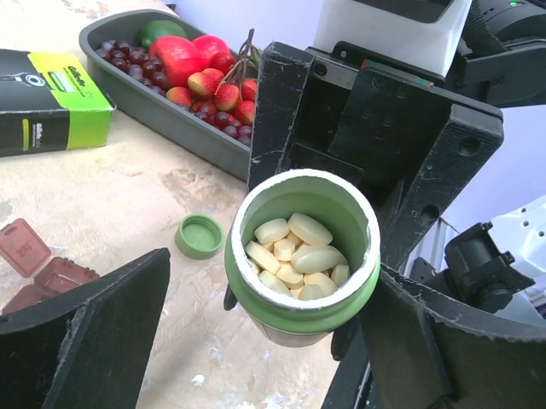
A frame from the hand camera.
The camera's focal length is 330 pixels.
<question>To close up the packing gap between the gripper and the green lid, which direction should the green lid be pushed, as seen from the camera, right or left?</question>
<answer>right</answer>
<question>If the right half of the photo were blacked out, could you still see the part of the dark tray seen at (150,108)?</question>
<answer>yes</answer>
<question>If a wipe transition reveals the image starting from the right edge, is the gripper revealed after or before the green lid?</question>
<answer>before</answer>
